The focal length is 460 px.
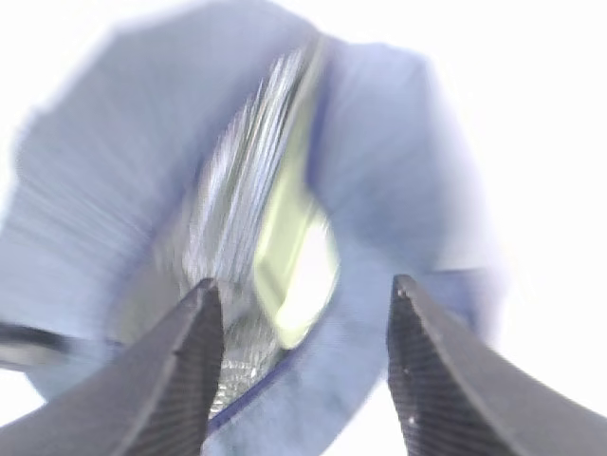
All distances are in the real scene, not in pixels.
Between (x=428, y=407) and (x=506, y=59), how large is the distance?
6.92 inches

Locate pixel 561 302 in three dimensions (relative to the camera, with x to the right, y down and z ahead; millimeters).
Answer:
(89, 32, 164)

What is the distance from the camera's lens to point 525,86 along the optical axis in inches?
7.81

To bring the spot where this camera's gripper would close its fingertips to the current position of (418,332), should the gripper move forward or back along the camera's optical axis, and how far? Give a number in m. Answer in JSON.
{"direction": "back", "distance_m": 0.030}

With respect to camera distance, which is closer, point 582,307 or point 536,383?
point 536,383

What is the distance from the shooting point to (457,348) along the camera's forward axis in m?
0.08

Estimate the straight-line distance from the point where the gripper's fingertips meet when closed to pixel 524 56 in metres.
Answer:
0.16

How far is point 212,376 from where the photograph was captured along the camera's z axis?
0.11 metres

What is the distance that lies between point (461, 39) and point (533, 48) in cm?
4.5

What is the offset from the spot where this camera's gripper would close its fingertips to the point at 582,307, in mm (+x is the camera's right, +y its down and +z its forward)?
(94, 7, 36)

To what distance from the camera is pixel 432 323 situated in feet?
0.30

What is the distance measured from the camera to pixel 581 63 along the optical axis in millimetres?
179

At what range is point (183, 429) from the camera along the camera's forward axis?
0.09m

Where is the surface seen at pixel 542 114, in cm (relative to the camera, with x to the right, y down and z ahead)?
(9.5, -3.9, 18.8)

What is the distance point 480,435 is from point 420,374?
2.8cm

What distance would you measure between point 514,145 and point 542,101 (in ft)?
0.07

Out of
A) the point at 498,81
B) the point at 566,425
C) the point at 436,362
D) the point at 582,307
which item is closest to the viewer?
the point at 566,425

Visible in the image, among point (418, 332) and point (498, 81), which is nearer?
point (418, 332)

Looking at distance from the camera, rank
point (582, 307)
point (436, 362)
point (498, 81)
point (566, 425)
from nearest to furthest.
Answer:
point (566, 425)
point (436, 362)
point (582, 307)
point (498, 81)

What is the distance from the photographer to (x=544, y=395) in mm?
69

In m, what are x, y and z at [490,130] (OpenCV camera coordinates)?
(0.083, -0.036, 0.209)

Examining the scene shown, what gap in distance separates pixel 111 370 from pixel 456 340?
0.06m

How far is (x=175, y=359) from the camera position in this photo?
0.266 feet

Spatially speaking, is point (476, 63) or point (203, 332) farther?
point (476, 63)

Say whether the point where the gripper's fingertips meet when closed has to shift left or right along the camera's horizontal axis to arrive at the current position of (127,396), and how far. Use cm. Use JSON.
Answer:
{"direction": "left", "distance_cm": 2.5}

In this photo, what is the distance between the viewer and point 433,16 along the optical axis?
257mm
